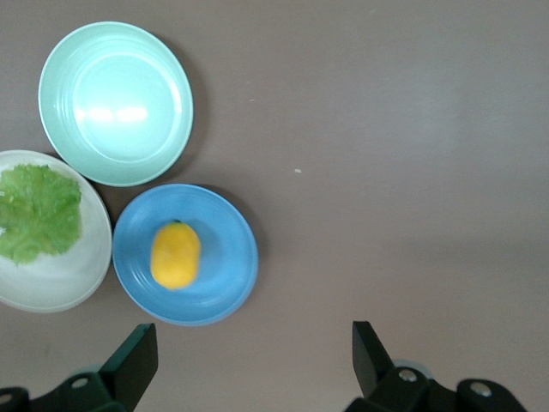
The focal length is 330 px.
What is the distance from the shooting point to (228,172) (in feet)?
1.453

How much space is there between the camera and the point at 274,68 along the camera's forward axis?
41.3cm

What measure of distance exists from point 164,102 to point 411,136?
0.313 meters

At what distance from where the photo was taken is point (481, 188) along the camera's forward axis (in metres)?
0.424

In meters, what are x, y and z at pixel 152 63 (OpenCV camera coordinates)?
(-0.151, -0.174, 0.400)

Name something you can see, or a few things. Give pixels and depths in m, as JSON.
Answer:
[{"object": "lettuce", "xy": [36, 213], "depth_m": 0.419}, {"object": "blue plate", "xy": [232, 257], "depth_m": 0.453}, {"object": "lemon", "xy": [175, 255], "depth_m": 0.406}]

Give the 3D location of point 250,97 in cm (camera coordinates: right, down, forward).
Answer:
(-3.4, -14.0, 42.2)

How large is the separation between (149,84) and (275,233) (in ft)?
0.818

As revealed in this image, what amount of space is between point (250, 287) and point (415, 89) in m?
0.328

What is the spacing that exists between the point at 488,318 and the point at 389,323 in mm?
137

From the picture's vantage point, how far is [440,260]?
44.7 centimetres

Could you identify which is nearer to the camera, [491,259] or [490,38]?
[490,38]

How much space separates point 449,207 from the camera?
17.01 inches

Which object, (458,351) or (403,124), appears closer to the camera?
(403,124)

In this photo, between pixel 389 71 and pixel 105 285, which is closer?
pixel 389 71

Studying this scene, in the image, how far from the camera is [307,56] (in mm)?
408

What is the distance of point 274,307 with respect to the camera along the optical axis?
0.477m

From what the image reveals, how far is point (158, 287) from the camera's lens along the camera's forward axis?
0.470 metres
